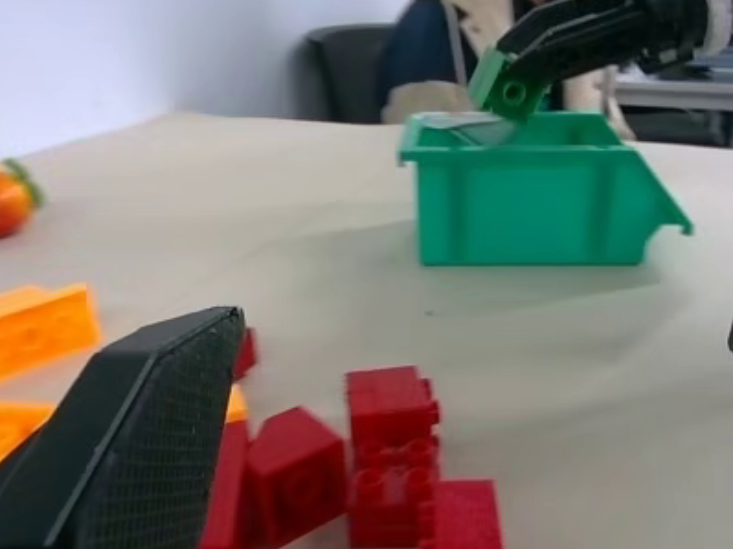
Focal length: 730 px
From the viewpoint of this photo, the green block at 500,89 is 0.399m away.
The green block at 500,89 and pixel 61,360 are 0.265m apart.
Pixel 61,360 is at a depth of 0.358m.
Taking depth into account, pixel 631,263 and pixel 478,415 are 0.193m apart.
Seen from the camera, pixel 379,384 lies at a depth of 0.273m.
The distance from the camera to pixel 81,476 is 0.063m.
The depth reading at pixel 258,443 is 0.243m.
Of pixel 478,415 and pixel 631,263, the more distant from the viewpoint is pixel 631,263.
